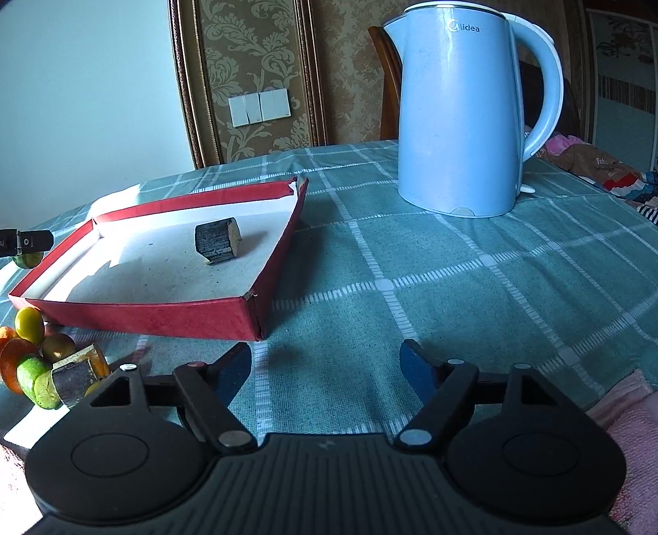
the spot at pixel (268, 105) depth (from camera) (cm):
78.2
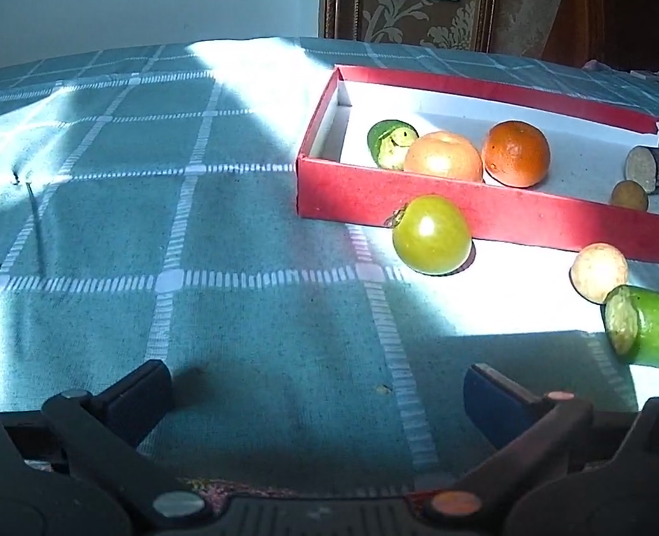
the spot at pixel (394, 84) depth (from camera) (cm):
36.8
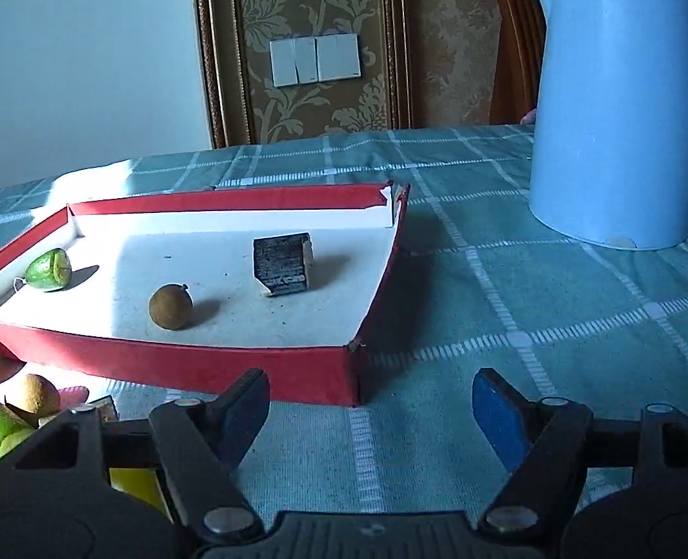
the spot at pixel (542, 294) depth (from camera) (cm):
27.6
